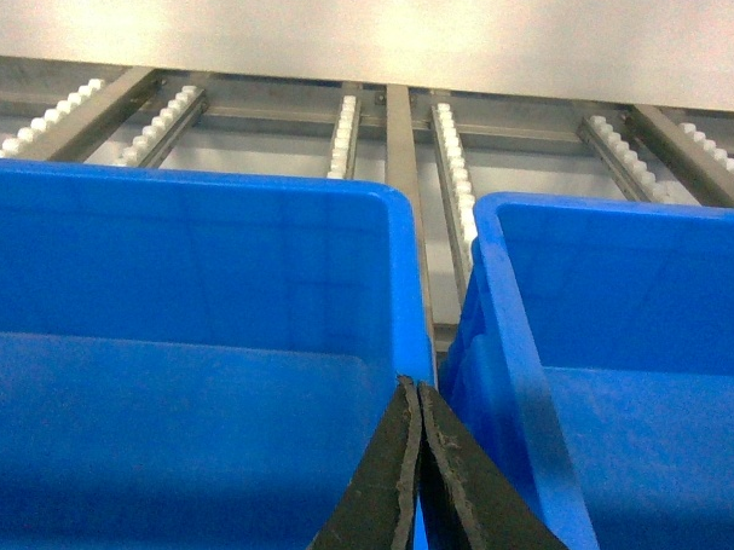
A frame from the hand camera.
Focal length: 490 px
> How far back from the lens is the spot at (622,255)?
Maybe 326mm.
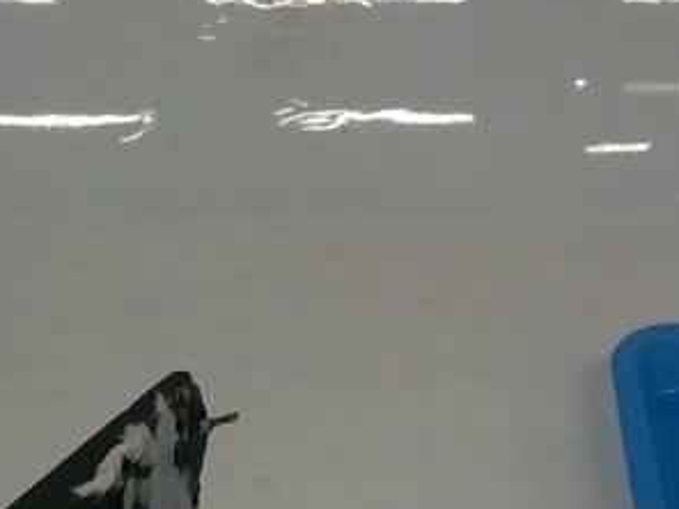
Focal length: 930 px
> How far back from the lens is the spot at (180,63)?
Maybe 690mm.
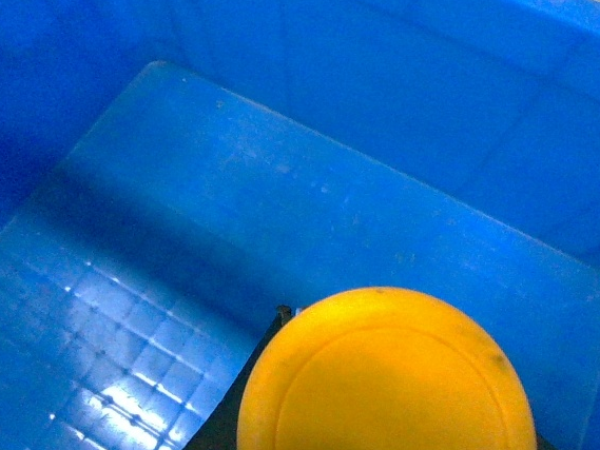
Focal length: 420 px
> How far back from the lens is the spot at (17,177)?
Maybe 296mm.
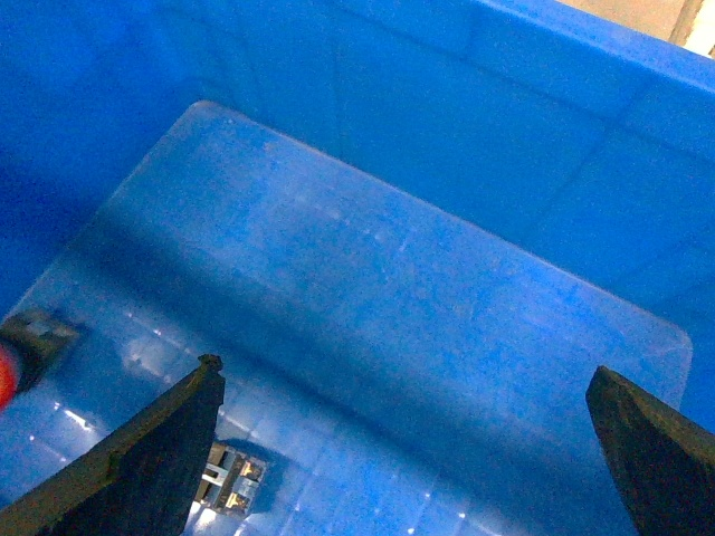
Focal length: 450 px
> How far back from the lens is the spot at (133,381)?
Maybe 275mm.
